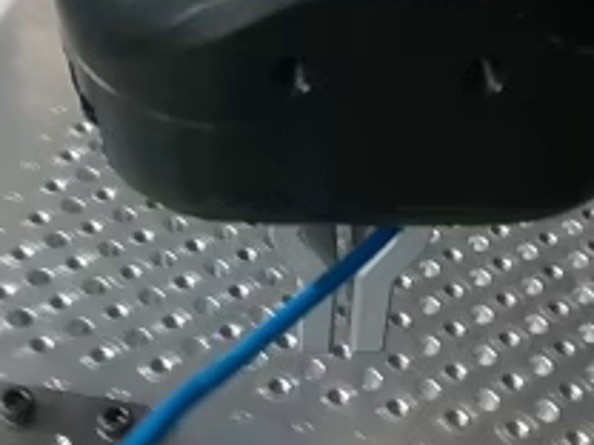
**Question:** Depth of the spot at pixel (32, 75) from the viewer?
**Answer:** Looks like 40.0 cm.

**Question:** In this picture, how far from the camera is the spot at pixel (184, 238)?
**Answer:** Close to 33.5 cm.

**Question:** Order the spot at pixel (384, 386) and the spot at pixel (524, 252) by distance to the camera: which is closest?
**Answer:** The spot at pixel (384, 386) is the nearer one.

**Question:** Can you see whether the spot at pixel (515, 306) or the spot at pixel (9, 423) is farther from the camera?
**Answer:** The spot at pixel (515, 306), I'd say.

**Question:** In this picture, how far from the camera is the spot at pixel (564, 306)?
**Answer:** Looks like 33.6 cm.

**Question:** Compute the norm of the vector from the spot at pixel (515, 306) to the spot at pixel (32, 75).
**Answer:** Best guess: 23.7 cm.

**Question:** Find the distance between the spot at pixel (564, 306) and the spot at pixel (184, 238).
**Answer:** ~14.9 cm

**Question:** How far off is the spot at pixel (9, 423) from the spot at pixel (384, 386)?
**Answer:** Approximately 12.2 cm.

